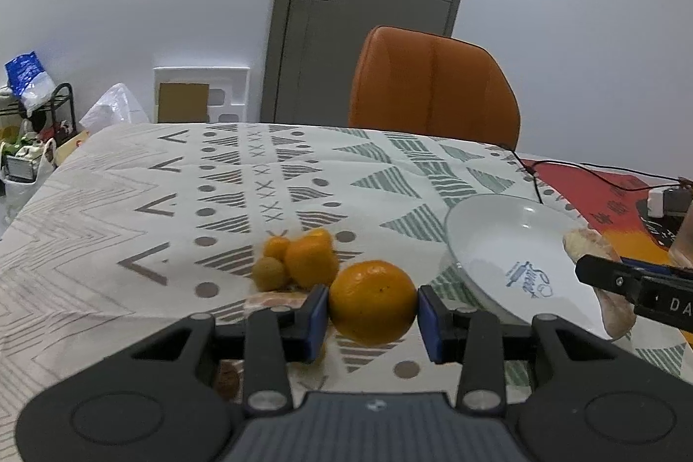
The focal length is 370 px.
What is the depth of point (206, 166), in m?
0.389
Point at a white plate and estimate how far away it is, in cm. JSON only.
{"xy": [507, 252], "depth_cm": 35.6}
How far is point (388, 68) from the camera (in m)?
0.754
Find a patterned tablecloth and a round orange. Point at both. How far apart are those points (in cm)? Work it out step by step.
Patterned tablecloth: at (133, 223), depth: about 27.9 cm
Round orange: at (373, 303), depth: about 13.5 cm
Difference in the image plane: about 21.9 cm
Depth difference = 27.9 - 13.5 = 14.4 cm
Total distance = sqrt(difference in the image plane^2 + depth difference^2) = sqrt(21.9^2 + 14.4^2) = 26.2 cm
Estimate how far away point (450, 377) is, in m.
0.226
